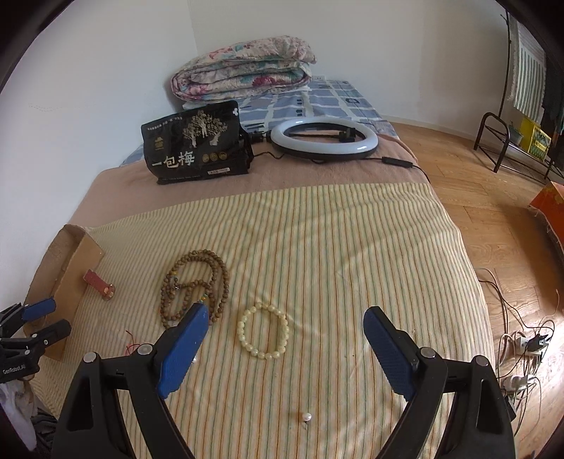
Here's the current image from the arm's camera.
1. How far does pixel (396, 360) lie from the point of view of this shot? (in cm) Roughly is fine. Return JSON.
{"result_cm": 7}
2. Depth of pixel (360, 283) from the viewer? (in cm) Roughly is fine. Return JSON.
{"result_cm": 24}
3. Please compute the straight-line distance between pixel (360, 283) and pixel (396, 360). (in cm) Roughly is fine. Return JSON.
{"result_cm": 18}
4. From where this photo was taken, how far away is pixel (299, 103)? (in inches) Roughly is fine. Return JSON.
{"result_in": 29}
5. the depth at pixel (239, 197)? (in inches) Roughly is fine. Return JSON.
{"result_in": 14}
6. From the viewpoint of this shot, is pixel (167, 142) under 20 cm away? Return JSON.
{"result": false}
